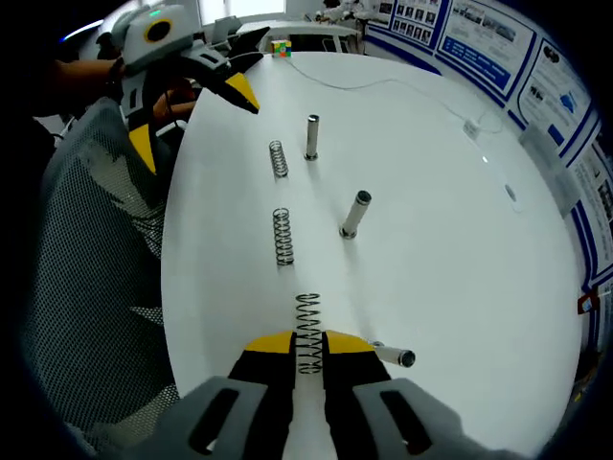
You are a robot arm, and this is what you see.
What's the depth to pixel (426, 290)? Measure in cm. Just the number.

17.2

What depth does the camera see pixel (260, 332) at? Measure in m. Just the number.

0.151

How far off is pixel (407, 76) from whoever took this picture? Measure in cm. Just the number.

45.2

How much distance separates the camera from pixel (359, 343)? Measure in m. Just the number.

0.087

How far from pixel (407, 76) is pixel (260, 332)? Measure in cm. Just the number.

77.2

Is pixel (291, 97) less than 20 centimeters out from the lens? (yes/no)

No.

